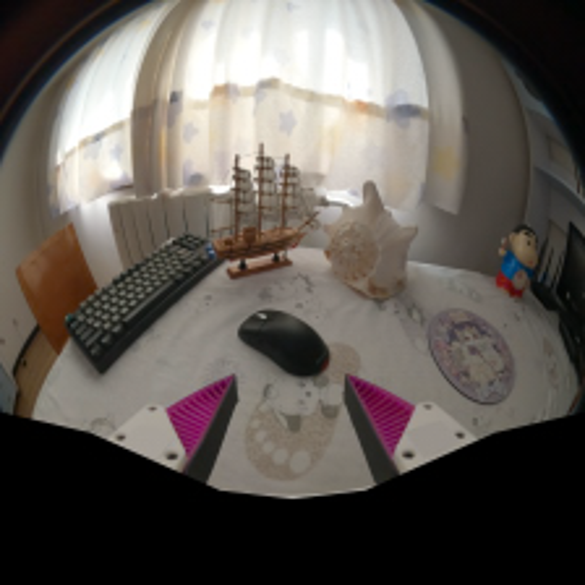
Question: Give the true size of the dark computer mouse along its longest axis. Use m. Number only.
Answer: 0.118

Question: Width of the dark computer mouse please. Use m. Number only.
Answer: 0.054

Question: quick check: the wooden ship model or the black keyboard at pixel (105,325) closer to cam?
Answer: black keyboard

Question: Please determine how far apart the black keyboard at pixel (105,325) and the dark computer mouse at pixel (283,338) are. Use m. Number only.
Answer: 0.256

